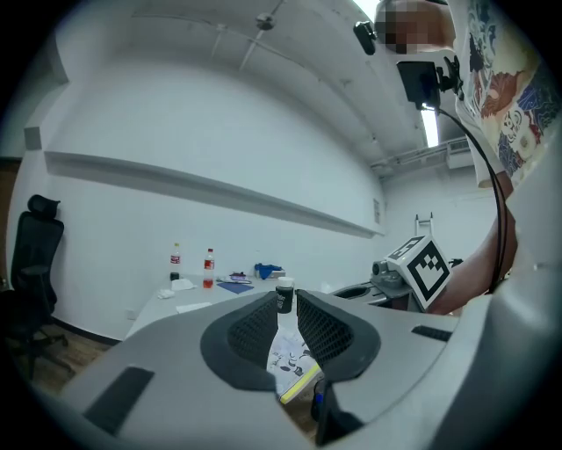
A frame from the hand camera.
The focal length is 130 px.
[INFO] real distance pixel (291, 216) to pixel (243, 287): 0.90 meters
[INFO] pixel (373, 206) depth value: 2.54 meters
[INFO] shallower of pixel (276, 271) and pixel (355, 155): pixel (276, 271)
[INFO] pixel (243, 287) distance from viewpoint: 0.82 meters
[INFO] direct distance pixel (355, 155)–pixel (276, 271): 2.59 meters
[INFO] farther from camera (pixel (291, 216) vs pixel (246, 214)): pixel (291, 216)
